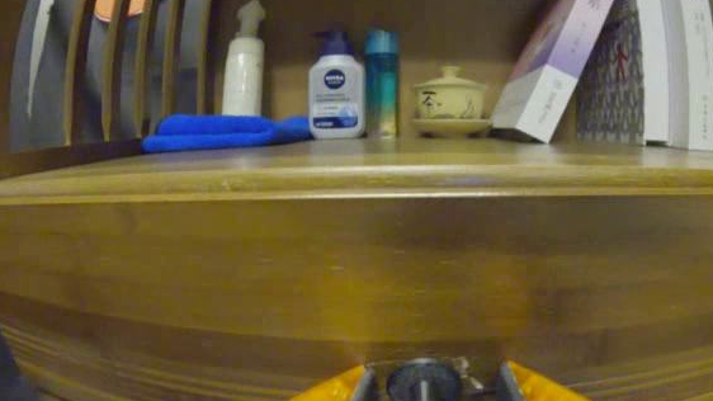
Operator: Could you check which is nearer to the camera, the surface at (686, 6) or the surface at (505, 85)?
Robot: surface at (686, 6)
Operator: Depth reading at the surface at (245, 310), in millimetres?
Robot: 139
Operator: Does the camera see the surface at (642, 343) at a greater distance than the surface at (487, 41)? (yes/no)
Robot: no
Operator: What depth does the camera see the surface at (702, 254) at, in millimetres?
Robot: 110
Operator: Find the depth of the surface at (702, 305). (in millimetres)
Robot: 114
